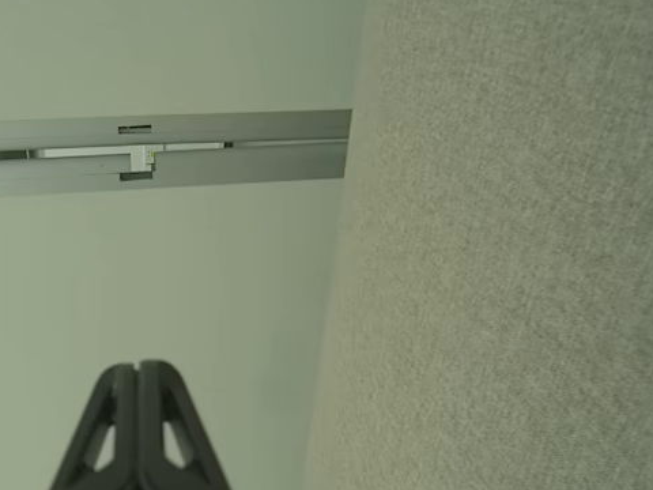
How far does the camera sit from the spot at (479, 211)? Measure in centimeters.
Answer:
I'd estimate 25.1 cm.
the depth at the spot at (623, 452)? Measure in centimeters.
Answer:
I'd estimate 18.9 cm.
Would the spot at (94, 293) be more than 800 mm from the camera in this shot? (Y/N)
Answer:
N
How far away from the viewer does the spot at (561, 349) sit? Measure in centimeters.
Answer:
The depth is 21.1 cm.
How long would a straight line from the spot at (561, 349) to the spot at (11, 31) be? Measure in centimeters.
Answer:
They're about 43.5 cm apart.
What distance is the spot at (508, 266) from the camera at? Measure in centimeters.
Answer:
The depth is 23.5 cm.
